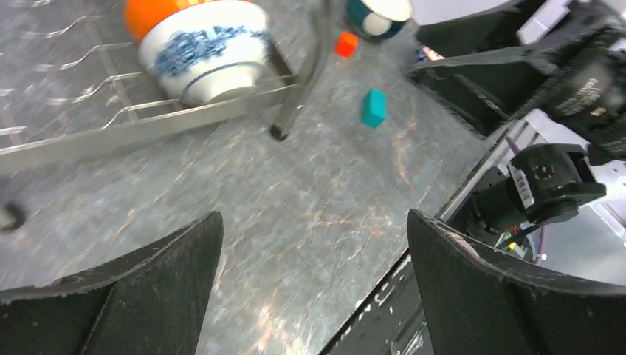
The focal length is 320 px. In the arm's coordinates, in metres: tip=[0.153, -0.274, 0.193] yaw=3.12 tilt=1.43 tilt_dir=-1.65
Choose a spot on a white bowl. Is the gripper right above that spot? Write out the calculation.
White bowl: pixel (205, 48)
Going straight down, the gripper lands at: (243, 293)
Gap right in the picture ≈ -0.069 m
Gap up in the picture ≈ 0.156 m
Picture right, in the arm's axes = (cos(yaw), sin(yaw)) = (cos(3.12), sin(3.12)) = (-1.000, 0.022)
Picture up, in the arm's axes = (-sin(yaw), cos(yaw)) = (-0.022, -1.000)
Move = gap right × picture right + gap up × picture up = -0.069 × (-1.000, 0.022) + 0.156 × (-0.022, -1.000) = (0.066, -0.158) m
Target = tip + move = (0.153, -0.274) + (0.066, -0.158) = (0.219, -0.432) m
Length of the move = √(0.066² + (-0.158)²) = 0.171 m
Lined up (within 0.02 m)? 0.171 ≥ 0.02, so no
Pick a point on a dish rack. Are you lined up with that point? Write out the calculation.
Dish rack: pixel (38, 144)
Going straight down, the gripper lands at: (243, 293)
Gap right in the picture ≈ -0.164 m
Gap up in the picture ≈ 0.074 m
Picture right, in the arm's axes = (cos(yaw), sin(yaw)) = (cos(3.12), sin(3.12)) = (-1.000, 0.022)
Picture up, in the arm's axes = (-sin(yaw), cos(yaw)) = (-0.022, -1.000)
Move = gap right × picture right + gap up × picture up = -0.164 × (-1.000, 0.022) + 0.074 × (-0.022, -1.000) = (0.162, -0.078) m
Target = tip + move = (0.153, -0.274) + (0.162, -0.078) = (0.315, -0.352) m
Length of the move = √(0.162² + (-0.078)²) = 0.180 m
Lined up (within 0.02 m)? 0.180 ≥ 0.02, so no
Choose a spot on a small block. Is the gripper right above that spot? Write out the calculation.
Small block: pixel (348, 41)
Going straight down, the gripper lands at: (243, 293)
Gap right in the picture ≈ 0.116 m
Gap up in the picture ≈ 0.376 m
Picture right, in the arm's axes = (cos(yaw), sin(yaw)) = (cos(3.12), sin(3.12)) = (-1.000, 0.022)
Picture up, in the arm's axes = (-sin(yaw), cos(yaw)) = (-0.022, -1.000)
Move = gap right × picture right + gap up × picture up = 0.116 × (-1.000, 0.022) + 0.376 × (-0.022, -1.000) = (-0.124, -0.373) m
Target = tip + move = (0.153, -0.274) + (-0.124, -0.373) = (0.029, -0.647) m
Length of the move = √((-0.124)² + (-0.373)²) = 0.393 m
Lined up (within 0.02 m)? 0.393 ≥ 0.02, so no
